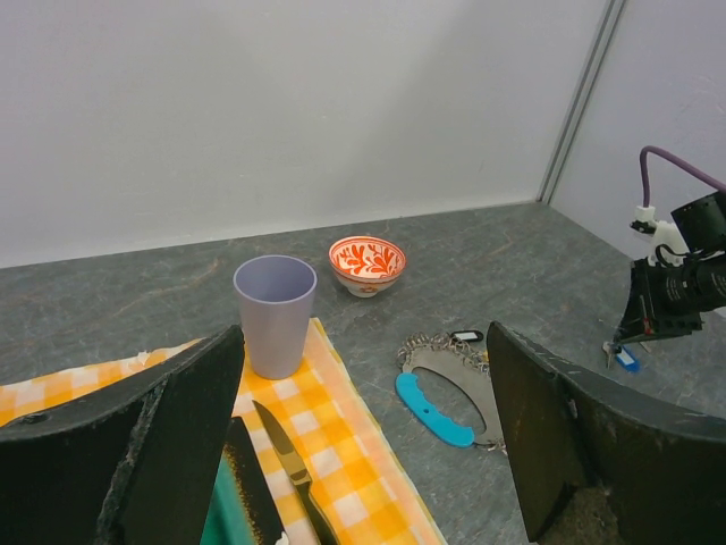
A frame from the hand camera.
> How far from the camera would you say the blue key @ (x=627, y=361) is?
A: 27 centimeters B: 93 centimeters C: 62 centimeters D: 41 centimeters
C
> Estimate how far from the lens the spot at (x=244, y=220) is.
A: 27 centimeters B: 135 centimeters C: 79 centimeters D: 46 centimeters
C
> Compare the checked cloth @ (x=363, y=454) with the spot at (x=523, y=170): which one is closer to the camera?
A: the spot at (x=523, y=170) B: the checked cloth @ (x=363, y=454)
B
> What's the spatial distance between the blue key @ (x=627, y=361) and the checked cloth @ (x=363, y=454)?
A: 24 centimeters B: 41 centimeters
B
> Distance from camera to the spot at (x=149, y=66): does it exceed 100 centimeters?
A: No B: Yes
A
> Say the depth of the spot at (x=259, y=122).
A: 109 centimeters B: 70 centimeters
B
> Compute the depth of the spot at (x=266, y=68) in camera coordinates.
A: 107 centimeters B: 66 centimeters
B
